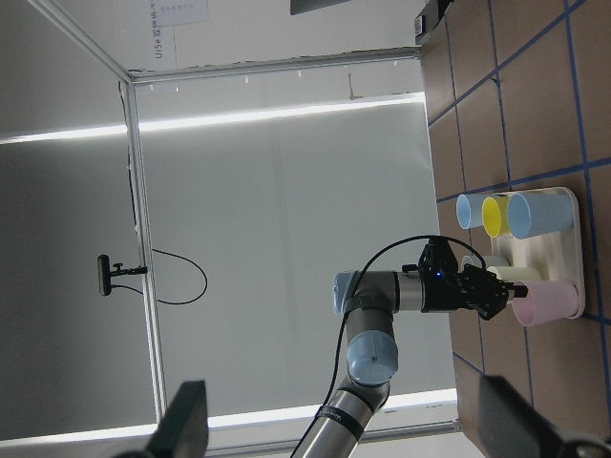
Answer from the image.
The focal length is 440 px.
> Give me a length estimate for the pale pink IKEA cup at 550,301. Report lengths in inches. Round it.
4 in
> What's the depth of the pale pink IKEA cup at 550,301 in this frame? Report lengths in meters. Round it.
0.71 m
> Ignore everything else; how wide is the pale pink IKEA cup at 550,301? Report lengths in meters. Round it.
0.07 m
